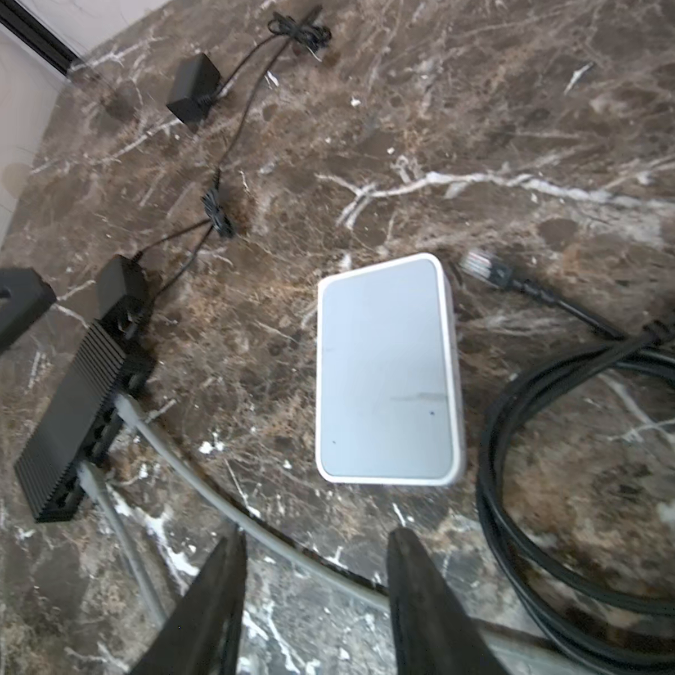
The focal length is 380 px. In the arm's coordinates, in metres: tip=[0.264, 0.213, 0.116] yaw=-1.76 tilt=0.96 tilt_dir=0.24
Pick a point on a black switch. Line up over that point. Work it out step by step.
Black switch: at (63, 432)
Where the gripper would land: (428, 521)
Offset right in the picture: about -0.275 m
Offset up in the picture: about 0.054 m
Picture right, in the arm's axes = (cos(yaw), sin(yaw)) = (cos(-1.76), sin(-1.76)) = (-0.188, -0.982)
Picture up, in the arm's axes = (-sin(yaw), cos(yaw)) = (0.982, -0.188)
Move = offset right * picture right + offset up * picture up = -0.275 * (-0.188, -0.982) + 0.054 * (0.982, -0.188) = (0.105, 0.260) m
New position = tip + move = (0.264, 0.213) + (0.105, 0.260) = (0.369, 0.473) m
Length of the move = sqrt(0.105^2 + 0.260^2) = 0.280 m
Lined up before moving (within 0.02 m)? 0.280 >= 0.02, so no
